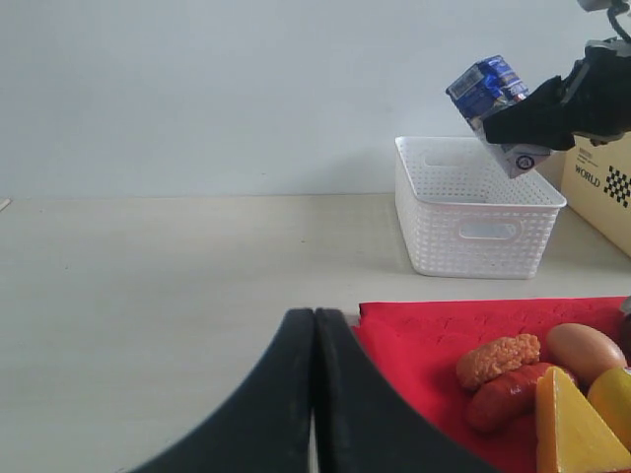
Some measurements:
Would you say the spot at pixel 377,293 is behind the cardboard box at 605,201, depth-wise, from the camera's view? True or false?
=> false
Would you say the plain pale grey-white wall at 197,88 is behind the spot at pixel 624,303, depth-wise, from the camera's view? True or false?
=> true
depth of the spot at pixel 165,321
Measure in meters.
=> Estimated at 0.450 meters.
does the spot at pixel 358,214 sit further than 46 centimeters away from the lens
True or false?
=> true
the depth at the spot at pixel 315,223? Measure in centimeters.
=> The depth is 63.2 centimeters.
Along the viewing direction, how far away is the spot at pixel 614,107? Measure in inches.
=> 13.9 inches or so.
